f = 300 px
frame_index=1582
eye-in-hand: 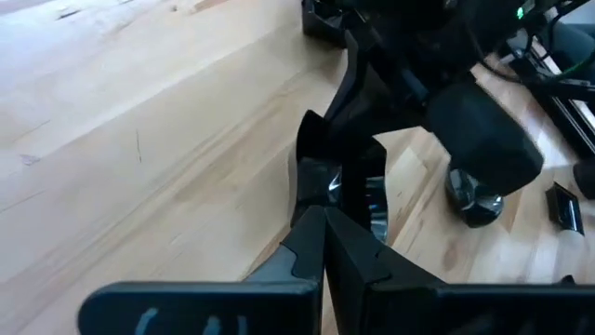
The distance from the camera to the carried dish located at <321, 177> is 0.198 m.
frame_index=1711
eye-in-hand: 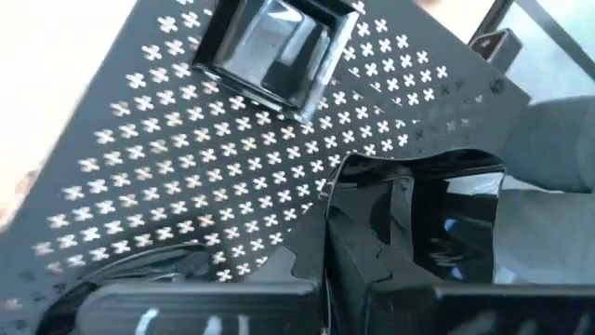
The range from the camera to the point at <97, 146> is 0.150 m.
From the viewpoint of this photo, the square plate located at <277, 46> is 0.159 m away.
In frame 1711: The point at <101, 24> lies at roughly 0.274 m from the camera.
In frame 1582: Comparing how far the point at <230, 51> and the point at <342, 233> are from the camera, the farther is the point at <230, 51>.
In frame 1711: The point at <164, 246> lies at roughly 0.162 m from the camera.
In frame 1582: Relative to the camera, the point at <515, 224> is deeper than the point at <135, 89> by 0.169 m.
